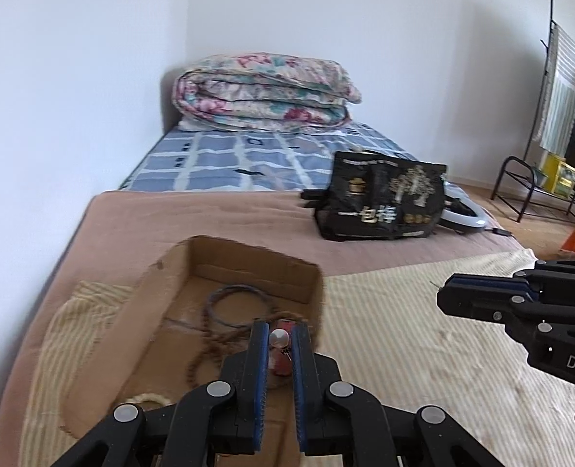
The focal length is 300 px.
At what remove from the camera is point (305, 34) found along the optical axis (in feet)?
4.442

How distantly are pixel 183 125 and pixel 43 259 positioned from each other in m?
0.872

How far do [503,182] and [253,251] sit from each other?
2.478 m

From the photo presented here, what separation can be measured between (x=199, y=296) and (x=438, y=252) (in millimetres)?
428

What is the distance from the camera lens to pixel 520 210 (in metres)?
1.753

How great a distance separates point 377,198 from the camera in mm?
486

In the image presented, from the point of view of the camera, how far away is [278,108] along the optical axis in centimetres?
112.0

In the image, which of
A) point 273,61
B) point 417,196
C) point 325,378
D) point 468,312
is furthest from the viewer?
point 273,61

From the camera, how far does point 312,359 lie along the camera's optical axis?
0.306 ft

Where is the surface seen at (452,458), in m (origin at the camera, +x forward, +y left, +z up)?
(0.051, -0.043, -0.056)

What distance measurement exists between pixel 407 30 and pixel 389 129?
668mm

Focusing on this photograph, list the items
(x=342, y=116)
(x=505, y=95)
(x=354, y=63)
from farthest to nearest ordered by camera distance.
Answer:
(x=505, y=95) → (x=354, y=63) → (x=342, y=116)

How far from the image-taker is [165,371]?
0.818ft

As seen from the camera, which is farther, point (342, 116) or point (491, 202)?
point (491, 202)

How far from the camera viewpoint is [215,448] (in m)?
0.062

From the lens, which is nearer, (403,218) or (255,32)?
(403,218)

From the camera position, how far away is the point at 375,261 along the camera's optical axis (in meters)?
0.459

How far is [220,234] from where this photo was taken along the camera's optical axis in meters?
0.479

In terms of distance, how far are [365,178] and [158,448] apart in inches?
18.20

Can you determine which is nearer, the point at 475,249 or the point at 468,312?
the point at 468,312

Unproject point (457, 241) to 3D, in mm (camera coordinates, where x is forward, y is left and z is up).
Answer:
(555, -357, -11)

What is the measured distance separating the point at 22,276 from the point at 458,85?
2.256 meters

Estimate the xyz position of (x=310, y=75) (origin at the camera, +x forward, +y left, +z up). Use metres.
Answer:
(1.038, -0.092, 0.611)
